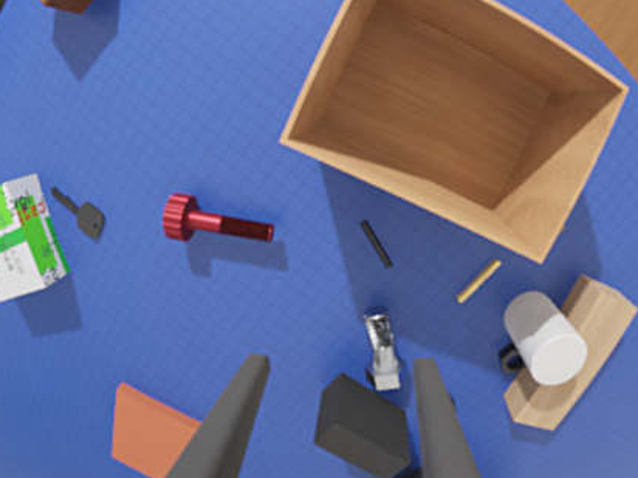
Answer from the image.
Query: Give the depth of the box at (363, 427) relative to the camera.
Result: about 24.3 centimetres
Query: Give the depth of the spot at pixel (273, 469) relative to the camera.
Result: about 32.9 centimetres
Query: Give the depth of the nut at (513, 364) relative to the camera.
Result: about 26.3 centimetres
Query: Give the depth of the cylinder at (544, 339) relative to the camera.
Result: about 19.9 centimetres
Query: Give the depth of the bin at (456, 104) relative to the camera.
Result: about 21.6 centimetres
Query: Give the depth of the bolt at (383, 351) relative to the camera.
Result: about 25.2 centimetres
